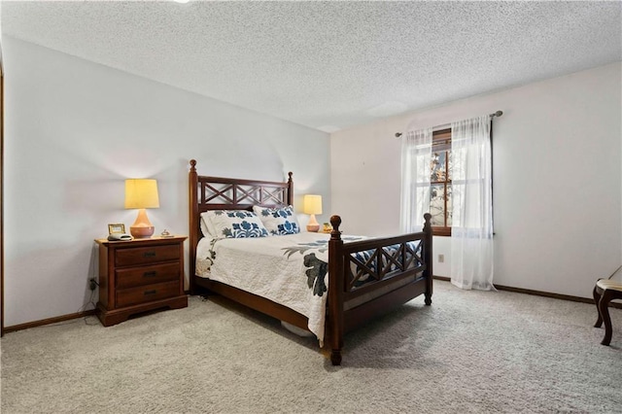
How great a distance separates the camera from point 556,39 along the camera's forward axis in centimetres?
250

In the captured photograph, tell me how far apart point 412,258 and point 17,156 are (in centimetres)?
361

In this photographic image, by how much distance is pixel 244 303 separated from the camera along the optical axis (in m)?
2.71

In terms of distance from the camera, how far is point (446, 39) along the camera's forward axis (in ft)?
8.13

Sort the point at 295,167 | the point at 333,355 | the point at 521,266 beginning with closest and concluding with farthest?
the point at 333,355 → the point at 521,266 → the point at 295,167

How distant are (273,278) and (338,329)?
72cm

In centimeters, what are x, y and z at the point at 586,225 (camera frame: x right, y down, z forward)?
(291, 20, 308)

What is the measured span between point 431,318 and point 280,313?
1.43m

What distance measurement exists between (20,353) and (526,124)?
17.0 ft

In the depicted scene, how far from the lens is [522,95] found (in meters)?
3.47

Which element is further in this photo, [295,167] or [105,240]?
[295,167]

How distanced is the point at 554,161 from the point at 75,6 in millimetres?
4678

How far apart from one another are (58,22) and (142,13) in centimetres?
75

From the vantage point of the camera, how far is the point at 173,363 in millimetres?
1908

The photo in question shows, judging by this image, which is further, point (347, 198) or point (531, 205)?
point (347, 198)

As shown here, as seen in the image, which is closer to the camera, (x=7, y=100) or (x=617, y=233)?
(x=7, y=100)

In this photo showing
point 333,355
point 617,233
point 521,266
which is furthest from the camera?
point 521,266

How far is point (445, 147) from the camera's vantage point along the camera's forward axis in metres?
4.10

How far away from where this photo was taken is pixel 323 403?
4.99ft

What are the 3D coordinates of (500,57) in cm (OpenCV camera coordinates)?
(181, -143, 279)

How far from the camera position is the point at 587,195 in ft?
10.1

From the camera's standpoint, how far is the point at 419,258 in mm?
2922

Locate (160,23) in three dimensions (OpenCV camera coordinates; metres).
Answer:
(-1.18, -1.43, 2.28)
